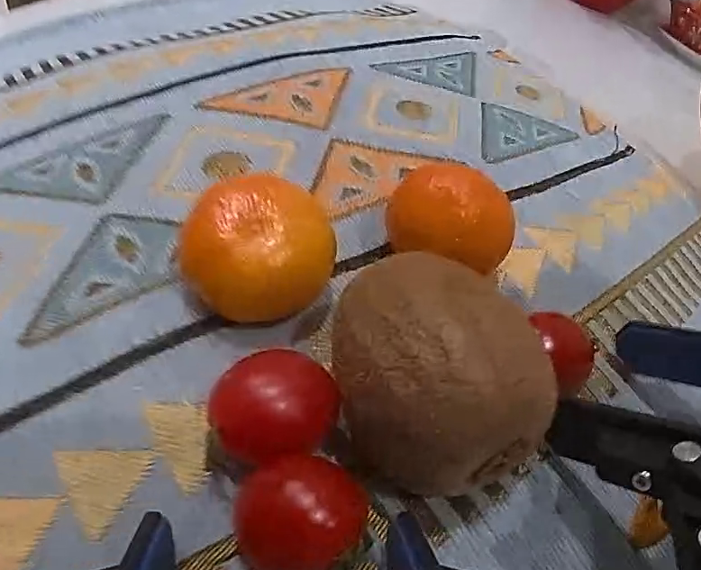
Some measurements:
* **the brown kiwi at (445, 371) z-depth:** 4.3 inches.
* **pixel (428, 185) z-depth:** 6.8 inches.
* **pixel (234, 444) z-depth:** 4.7 inches.
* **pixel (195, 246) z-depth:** 5.8 inches.
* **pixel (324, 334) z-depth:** 6.6 inches.
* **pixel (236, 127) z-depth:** 9.1 inches.
